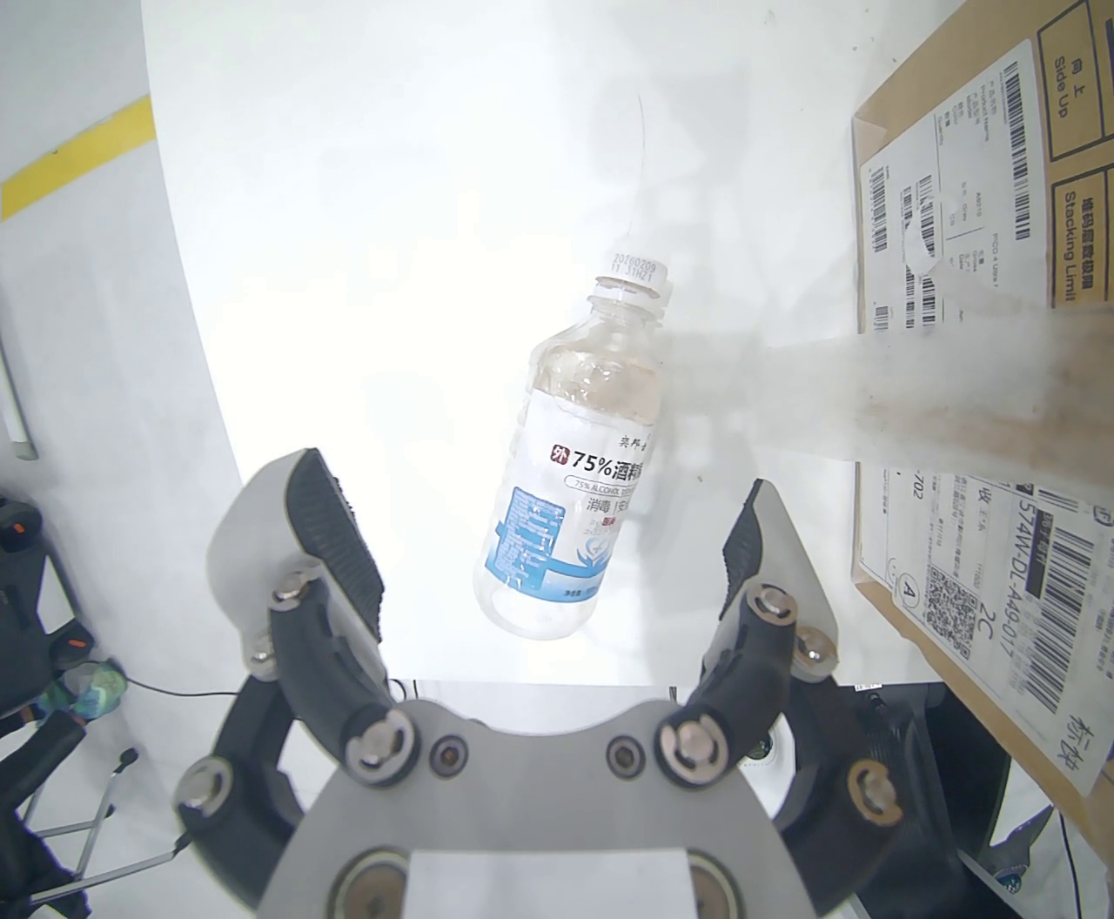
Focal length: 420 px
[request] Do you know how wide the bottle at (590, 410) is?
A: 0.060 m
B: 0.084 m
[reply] A
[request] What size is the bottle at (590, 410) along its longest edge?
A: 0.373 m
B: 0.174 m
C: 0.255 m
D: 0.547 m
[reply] B
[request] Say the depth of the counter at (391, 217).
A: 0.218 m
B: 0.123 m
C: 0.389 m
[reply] A
